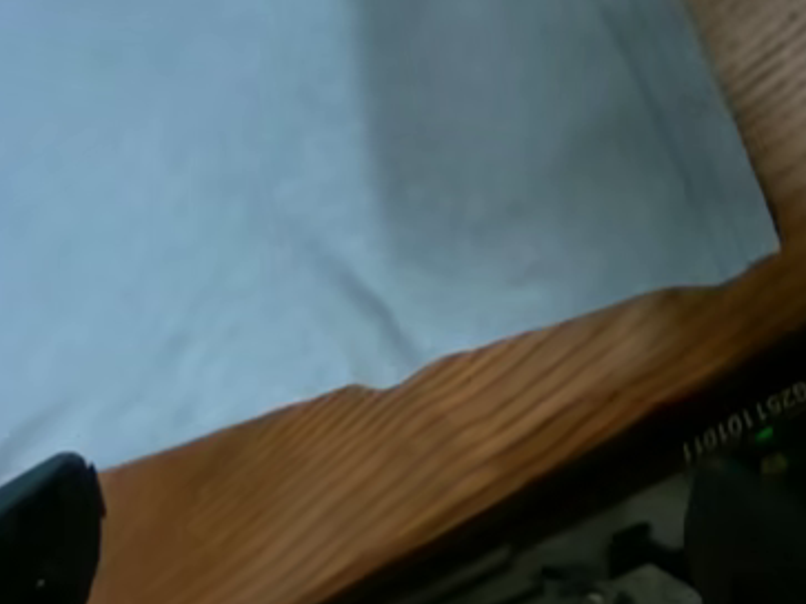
Q: Robot, is the fabric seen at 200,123 under 91 millimeters from your finger tips? True or false?
A: false
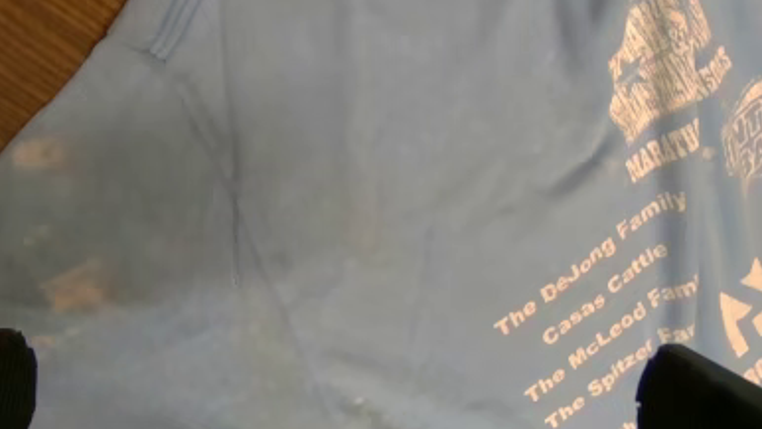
Q: Robot, is the T-shirt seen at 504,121 under 100 millimeters from your finger tips? True or false?
A: false
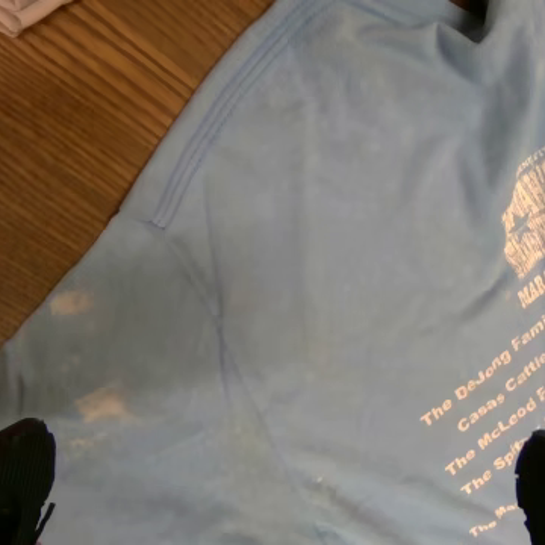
Q: Robot, is the fabric seen at 9,21 under 400 millimeters from your finger tips? True or false?
A: true
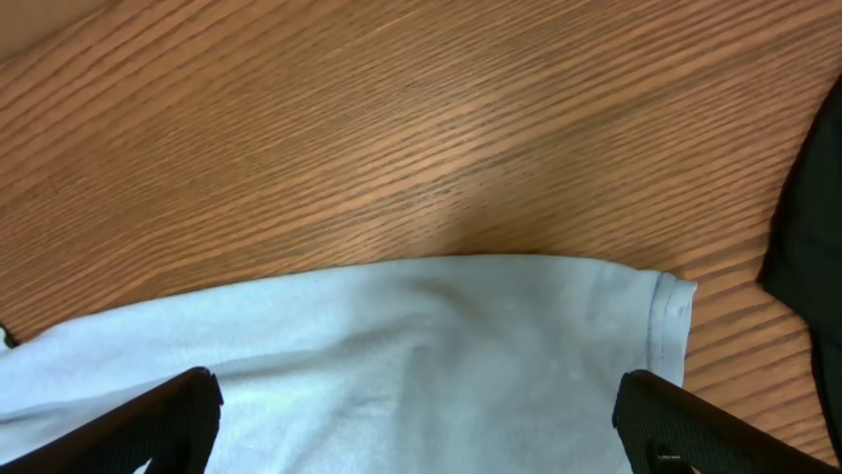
Q: Robot, is the dark cloth seen at 799,278 under 100 millimeters from your finger tips? True or false?
A: false
